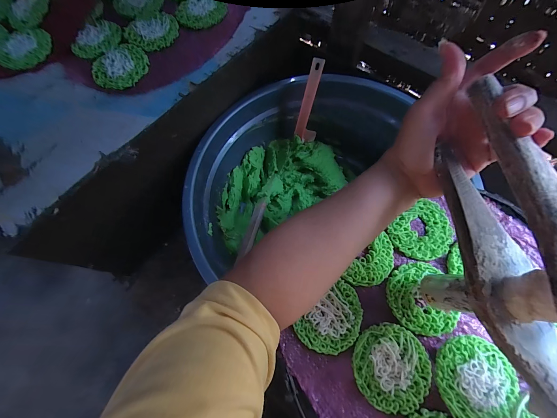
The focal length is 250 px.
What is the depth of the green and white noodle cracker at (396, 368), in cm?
26.2
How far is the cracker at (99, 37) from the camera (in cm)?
38.3
